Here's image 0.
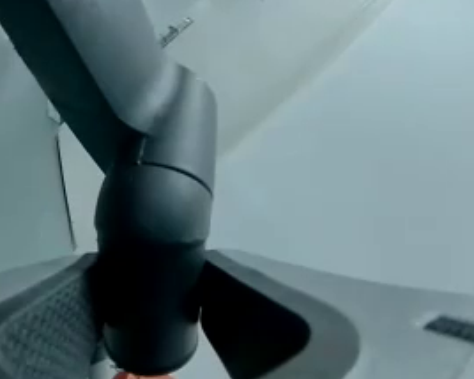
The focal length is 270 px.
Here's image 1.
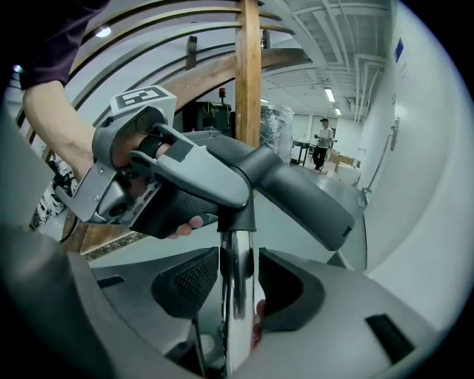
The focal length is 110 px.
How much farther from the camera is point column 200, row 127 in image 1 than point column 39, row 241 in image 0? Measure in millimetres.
256 mm

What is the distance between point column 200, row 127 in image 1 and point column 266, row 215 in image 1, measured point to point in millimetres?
roughly 1223 mm

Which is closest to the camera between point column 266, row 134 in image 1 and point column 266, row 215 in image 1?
point column 266, row 215 in image 1

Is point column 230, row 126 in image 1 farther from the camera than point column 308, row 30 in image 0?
yes

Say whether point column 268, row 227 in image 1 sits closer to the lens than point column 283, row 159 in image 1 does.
yes

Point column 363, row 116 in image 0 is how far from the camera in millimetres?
roughly 804 mm

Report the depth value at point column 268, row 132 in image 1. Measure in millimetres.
roughly 1296 mm

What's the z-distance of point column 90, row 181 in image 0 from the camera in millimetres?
roughly 1150 mm

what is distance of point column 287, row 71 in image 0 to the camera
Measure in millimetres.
roughly 972 mm

